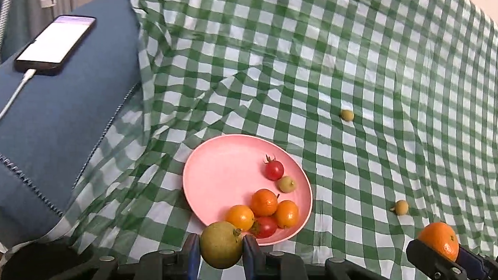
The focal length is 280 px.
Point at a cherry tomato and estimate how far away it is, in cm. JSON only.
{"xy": [263, 227], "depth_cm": 36.2}
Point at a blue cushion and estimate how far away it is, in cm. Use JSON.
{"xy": [41, 146], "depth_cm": 25.3}
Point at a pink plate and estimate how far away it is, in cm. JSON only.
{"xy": [222, 174], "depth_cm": 42.7}
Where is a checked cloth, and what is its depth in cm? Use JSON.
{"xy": [269, 30], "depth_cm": 61.1}
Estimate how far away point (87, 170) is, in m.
0.345
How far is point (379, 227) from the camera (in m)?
0.419
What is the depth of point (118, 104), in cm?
42.7
